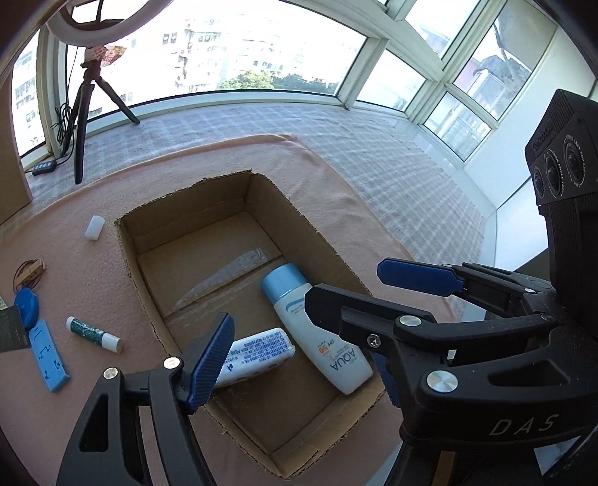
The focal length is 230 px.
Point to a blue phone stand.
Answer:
[47,355]

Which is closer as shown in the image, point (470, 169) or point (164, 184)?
point (164, 184)

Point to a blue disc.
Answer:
(26,308)

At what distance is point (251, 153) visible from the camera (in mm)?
371

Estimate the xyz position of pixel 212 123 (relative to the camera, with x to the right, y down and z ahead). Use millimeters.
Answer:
(-184, -274, 398)

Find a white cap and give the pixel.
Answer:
[93,227]

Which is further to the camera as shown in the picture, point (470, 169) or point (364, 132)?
point (470, 169)

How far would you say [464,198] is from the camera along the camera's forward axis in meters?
0.726

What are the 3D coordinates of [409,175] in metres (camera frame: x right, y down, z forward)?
(0.315, -0.228, 0.580)

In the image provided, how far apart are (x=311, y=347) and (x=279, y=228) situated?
0.446ft

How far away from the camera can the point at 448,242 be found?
0.466m

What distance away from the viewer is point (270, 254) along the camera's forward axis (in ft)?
0.877

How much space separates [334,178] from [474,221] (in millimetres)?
607

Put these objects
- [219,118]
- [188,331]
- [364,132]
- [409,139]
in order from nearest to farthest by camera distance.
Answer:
1. [188,331]
2. [219,118]
3. [364,132]
4. [409,139]

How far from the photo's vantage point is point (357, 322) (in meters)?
0.075

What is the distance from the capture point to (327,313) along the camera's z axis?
3.65 inches

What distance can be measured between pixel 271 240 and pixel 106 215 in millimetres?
228

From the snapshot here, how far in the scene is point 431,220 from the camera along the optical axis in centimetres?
48.5

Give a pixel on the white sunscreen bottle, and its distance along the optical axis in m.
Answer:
(318, 337), 0.203 m

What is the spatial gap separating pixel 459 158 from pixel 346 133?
3.401 ft

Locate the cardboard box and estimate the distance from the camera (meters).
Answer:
(127, 254), 0.157 meters

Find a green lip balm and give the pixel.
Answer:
(93,333)

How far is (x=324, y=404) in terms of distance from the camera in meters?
0.194
